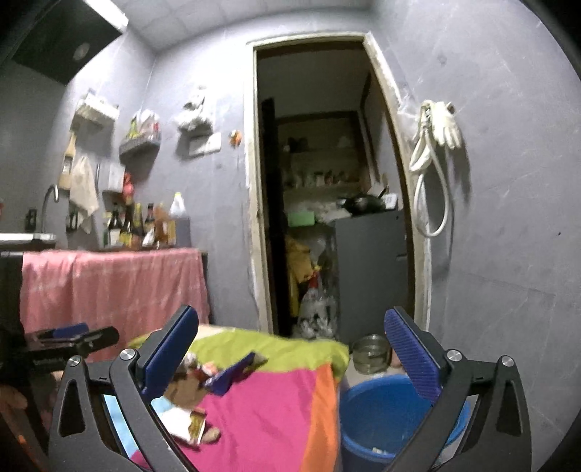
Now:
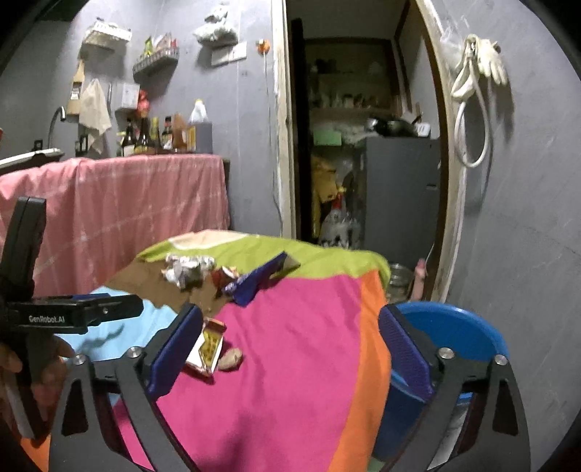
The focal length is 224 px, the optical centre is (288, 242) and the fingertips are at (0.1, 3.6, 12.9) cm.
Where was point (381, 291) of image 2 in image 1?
[332, 381]
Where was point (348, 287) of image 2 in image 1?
[305, 379]
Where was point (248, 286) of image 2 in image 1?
[223, 380]
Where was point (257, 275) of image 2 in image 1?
[231, 371]
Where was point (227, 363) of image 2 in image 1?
[209, 437]
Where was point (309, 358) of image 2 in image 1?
[271, 435]
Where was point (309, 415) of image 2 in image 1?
out of view
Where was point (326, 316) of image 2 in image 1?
[286, 403]
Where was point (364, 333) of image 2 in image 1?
[314, 416]
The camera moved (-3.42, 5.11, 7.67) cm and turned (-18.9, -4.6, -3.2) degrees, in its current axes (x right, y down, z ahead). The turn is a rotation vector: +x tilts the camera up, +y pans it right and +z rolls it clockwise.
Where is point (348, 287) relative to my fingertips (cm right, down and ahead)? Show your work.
Match in image 1: (305, 379)
Lens distortion: noticeable, but triangulation still works here
Without the rotation = (305, 379) rotated by (18.9, 4.6, 3.2) degrees = (315, 294)
Parallax in x = 315 - 348 = -33 px
Pixels from centre = 315 - 288 = 27 px
Depth = (focal length * move right - pixels from centre * move ahead) / parallax = (224 * (-3.42) - 27 * 7.67) / (-33) = (-766.08 - 207.09) / (-33) = -973.17 / (-33) = 29.5 cm
Right of the camera: about 8.2 cm
Down from the camera: about 6.2 cm
From the fingertips = (right, down, depth) - fingertips = (8.2, 6.2, 29.5) - (0.1, 3.6, 12.9) = (8.1, 2.6, 16.6) cm
Between the fingers? no
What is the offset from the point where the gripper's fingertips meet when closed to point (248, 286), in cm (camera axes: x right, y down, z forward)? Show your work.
Match in image 1: (223, 380)
Lens distortion: too large to triangulate
Estimated depth: about 28.9 cm
Right of the camera: about -5.3 cm
Down from the camera: about 5.8 cm
From the fingertips = (right, down, depth) - fingertips = (-5.3, 5.8, 28.9) - (0.1, 3.6, 12.9) = (-5.4, 2.2, 16.0) cm
Between the fingers? no
